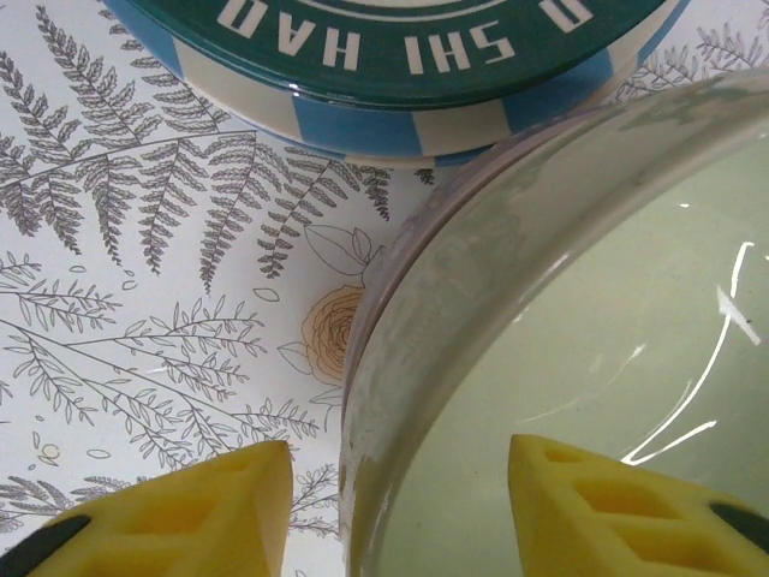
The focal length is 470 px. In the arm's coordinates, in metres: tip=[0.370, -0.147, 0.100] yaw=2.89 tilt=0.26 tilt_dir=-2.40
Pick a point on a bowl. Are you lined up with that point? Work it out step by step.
Bowl: pixel (476, 341)
Where the gripper would land: (363, 330)
Offset right in the image ≈ 0.008 m
Offset up in the image ≈ 0.034 m (measured parallel to the ground, though from here the point appears below the landing spot)
Image right, in the arm's axes = (cos(yaw), sin(yaw)) = (cos(2.89), sin(2.89)) = (-0.969, 0.249)
Image up, in the arm's axes = (-sin(yaw), cos(yaw)) = (-0.249, -0.969)
Move = offset right × image right + offset up × image up = 0.008 × (-0.969, 0.249) + 0.034 × (-0.249, -0.969) = (-0.016, -0.031) m
New position = tip + move = (0.370, -0.147) + (-0.016, -0.031) = (0.354, -0.178) m
Distance to move = √((-0.016)² + (-0.031)²) = 0.035 m
Lined up (within 0.02 m)? 0.035 ≥ 0.02, so no
